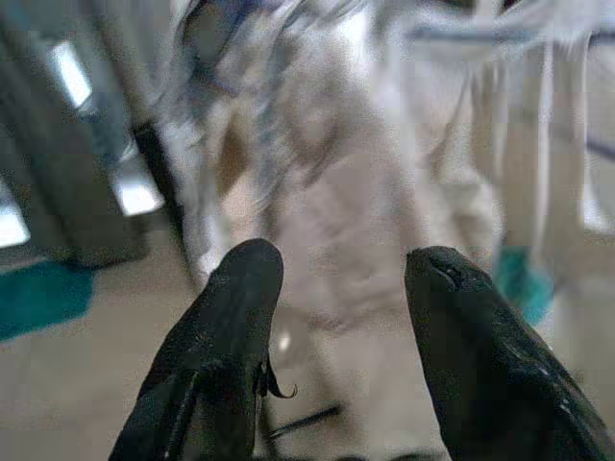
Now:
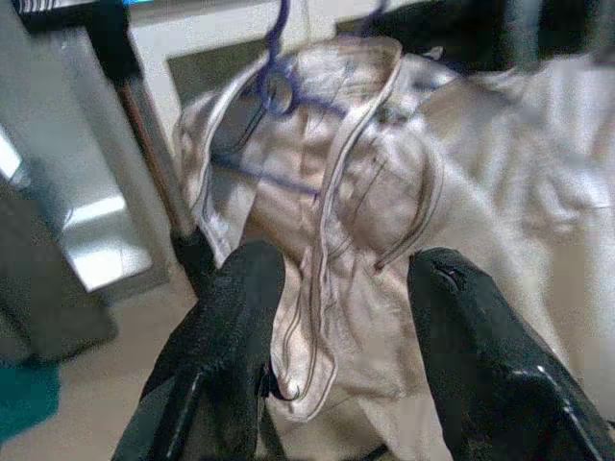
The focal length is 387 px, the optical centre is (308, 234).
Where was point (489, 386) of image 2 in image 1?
on the gripper
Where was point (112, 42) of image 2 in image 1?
out of view
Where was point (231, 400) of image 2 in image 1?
on the gripper
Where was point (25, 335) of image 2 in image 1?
[72, 244]
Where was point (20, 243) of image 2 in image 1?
[66, 162]
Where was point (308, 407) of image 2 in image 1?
hidden
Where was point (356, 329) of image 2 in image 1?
hidden
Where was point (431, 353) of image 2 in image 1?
on the gripper
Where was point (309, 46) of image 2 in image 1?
out of view
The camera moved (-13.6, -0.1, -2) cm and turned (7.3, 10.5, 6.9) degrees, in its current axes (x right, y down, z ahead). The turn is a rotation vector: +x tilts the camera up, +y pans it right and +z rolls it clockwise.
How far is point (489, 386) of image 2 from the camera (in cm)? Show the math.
Same point in image 1: it moves with the camera, so can't triangulate
Depth by eye ~ 6.0 cm
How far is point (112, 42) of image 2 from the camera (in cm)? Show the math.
Same point in image 1: out of view, so can't triangulate
Depth by eye ~ 21.4 cm
